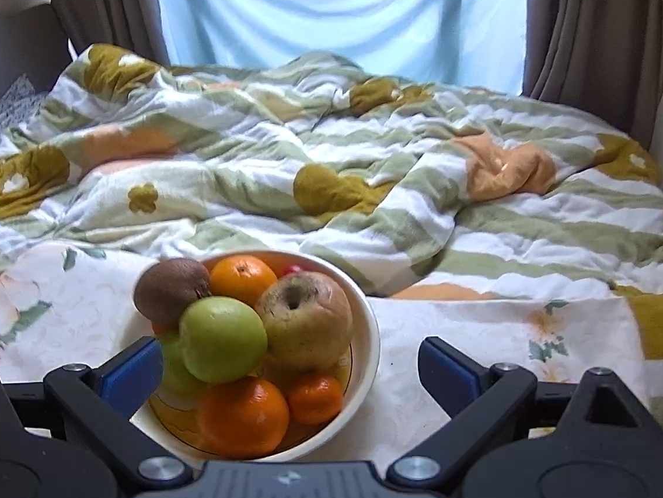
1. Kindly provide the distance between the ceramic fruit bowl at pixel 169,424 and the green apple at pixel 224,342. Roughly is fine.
10 centimeters.
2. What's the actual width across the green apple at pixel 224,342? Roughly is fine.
5 centimeters.
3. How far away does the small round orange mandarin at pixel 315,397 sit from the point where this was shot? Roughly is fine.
26 centimeters.
